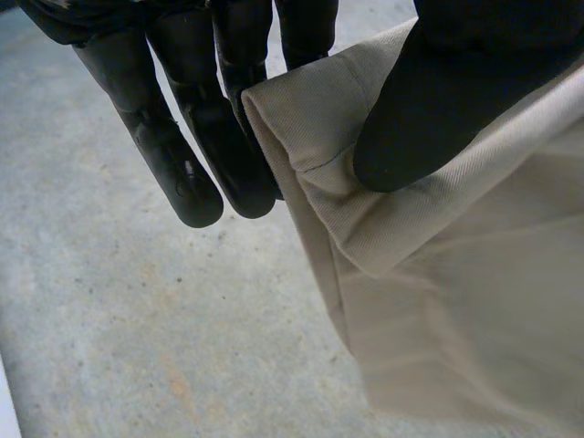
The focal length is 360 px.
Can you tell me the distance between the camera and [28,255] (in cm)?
64.8

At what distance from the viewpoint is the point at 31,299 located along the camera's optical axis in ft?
2.01

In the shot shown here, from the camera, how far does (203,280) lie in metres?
0.61

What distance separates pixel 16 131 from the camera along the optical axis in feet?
2.52

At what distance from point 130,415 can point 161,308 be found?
15.9cm

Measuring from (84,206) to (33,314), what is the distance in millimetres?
208

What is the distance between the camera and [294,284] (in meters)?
0.60

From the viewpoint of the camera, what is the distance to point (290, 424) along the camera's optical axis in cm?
50.5

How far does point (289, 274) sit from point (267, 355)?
0.13m

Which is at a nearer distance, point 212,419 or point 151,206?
point 212,419

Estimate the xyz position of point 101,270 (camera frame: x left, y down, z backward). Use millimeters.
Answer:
(337, 86, -627)

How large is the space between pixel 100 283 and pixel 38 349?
0.445 ft

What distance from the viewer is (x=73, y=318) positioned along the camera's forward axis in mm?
594

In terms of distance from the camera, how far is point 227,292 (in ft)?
1.96

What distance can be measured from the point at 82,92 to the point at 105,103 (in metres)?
0.07

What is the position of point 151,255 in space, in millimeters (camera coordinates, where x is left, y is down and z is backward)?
(250, 59, -634)

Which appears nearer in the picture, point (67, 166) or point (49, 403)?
point (49, 403)

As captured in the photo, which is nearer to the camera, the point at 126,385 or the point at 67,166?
the point at 126,385

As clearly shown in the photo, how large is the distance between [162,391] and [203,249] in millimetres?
231

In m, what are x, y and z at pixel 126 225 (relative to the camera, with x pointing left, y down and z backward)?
(0.309, 0.007, -0.663)

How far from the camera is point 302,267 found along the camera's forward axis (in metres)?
0.61
